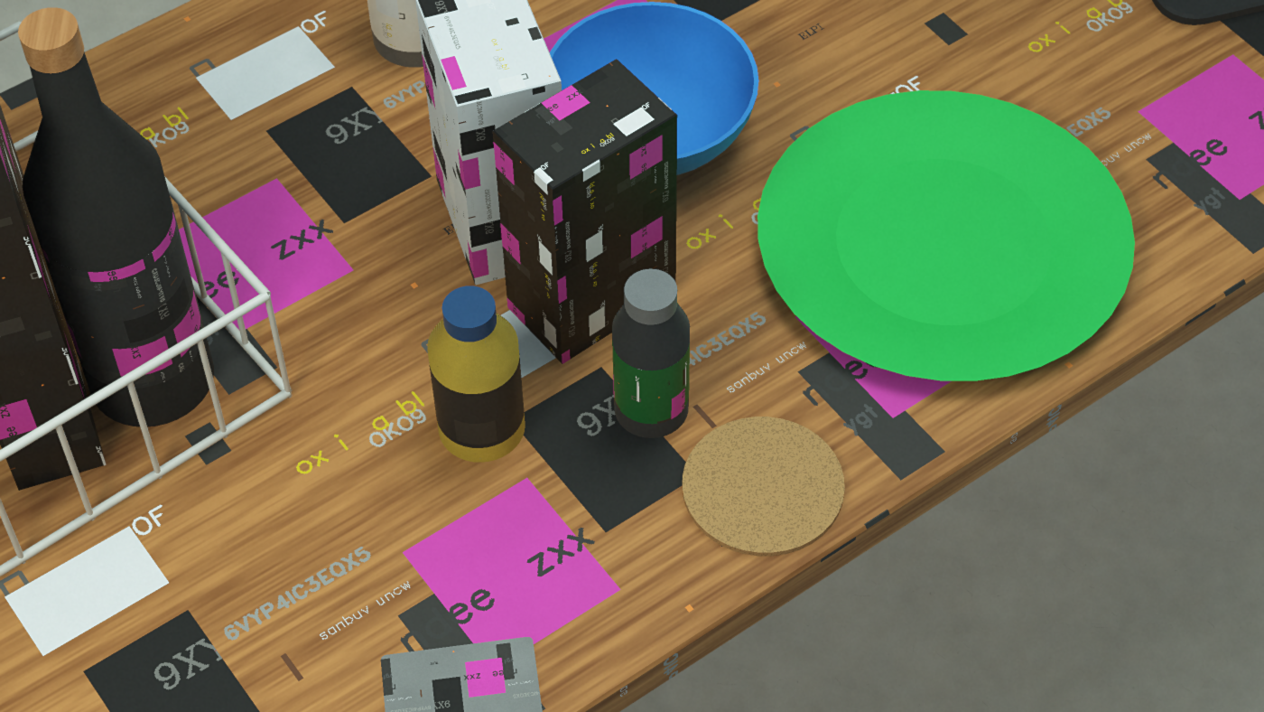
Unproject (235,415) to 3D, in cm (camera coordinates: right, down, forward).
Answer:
(-24.0, 3.6, 141.1)

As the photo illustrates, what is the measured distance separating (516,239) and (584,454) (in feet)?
0.440

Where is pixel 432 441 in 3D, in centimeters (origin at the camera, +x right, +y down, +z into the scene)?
(-12.0, 5.1, 139.8)

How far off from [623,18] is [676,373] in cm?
30.4

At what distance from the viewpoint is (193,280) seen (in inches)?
57.68

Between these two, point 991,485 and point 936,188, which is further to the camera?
point 991,485

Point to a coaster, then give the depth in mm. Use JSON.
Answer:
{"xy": [763, 486], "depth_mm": 1372}

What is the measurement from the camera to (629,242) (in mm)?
1388

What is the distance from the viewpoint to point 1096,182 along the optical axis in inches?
58.88

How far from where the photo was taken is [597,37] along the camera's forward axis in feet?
5.073

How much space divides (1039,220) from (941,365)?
0.466 ft

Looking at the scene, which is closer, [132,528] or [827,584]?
[132,528]

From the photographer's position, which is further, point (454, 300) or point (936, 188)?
point (936, 188)

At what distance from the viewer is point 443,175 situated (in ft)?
4.848

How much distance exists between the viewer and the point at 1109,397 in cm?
244.9

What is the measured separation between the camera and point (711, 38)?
1.542m

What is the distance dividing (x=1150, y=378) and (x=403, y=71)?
1.150 meters

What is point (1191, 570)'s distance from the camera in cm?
232.3
